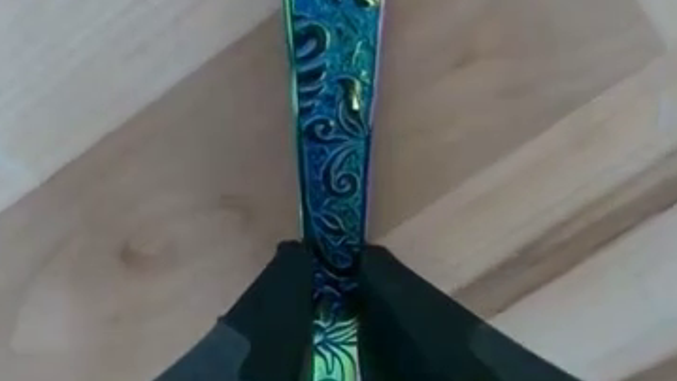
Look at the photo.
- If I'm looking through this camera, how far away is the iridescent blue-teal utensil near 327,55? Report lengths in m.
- ~0.101 metres
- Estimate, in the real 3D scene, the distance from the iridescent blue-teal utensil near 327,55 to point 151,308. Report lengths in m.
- ~0.059 metres
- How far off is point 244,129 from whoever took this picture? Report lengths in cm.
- ~11.0 centimetres
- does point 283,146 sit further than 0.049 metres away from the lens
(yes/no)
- Yes
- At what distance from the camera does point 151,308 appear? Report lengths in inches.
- ~4.6 inches
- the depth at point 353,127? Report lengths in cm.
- ~10.4 centimetres
